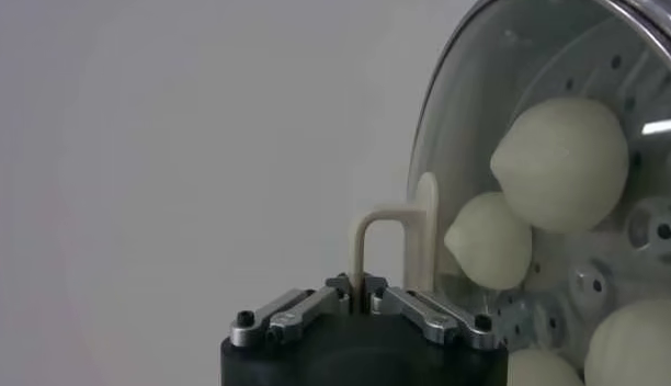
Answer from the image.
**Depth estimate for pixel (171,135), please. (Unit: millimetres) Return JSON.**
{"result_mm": 499}

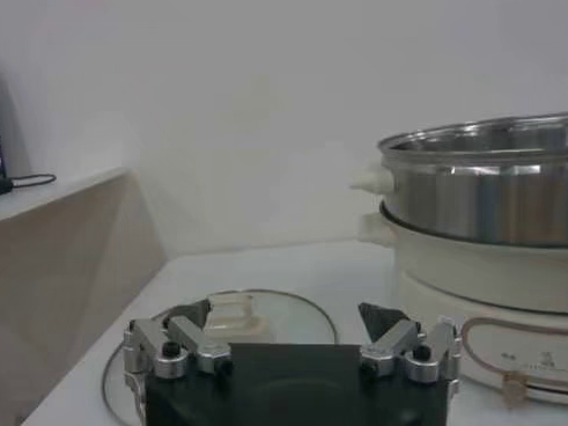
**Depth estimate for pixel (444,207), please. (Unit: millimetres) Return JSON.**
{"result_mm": 335}

